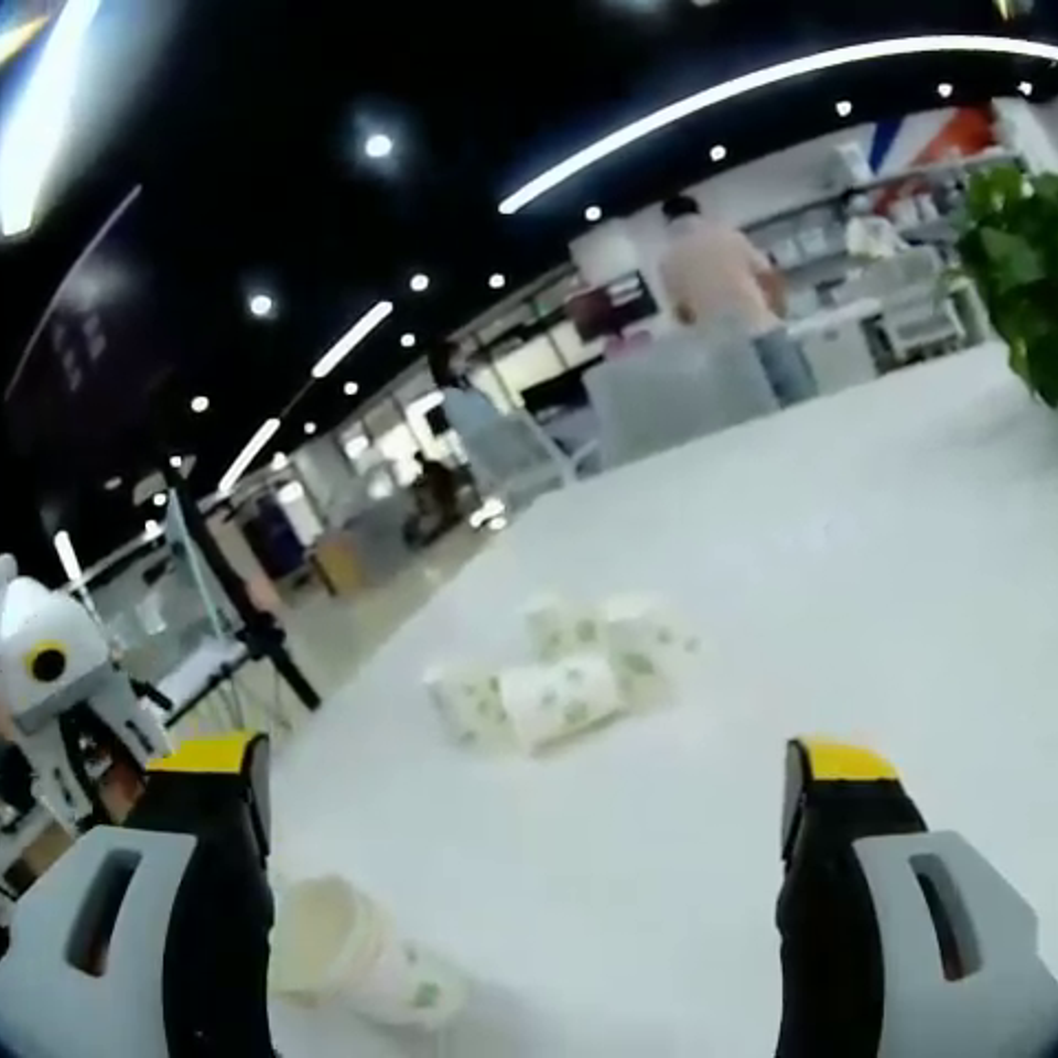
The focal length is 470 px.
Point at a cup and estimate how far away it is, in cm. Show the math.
Location: (554, 699)
Endpoints: (507, 715), (613, 673)
Apparent span = √((613 − 507)² + (715 − 673)²) = 114 px
Actual span ≈ 8.3 cm
Depth = focal length × actual span / apparent span = 470 × 8.3 / 114 = 34.2 cm
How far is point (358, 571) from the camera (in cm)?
501.2
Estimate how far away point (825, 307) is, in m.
3.64
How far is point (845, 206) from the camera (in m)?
2.91
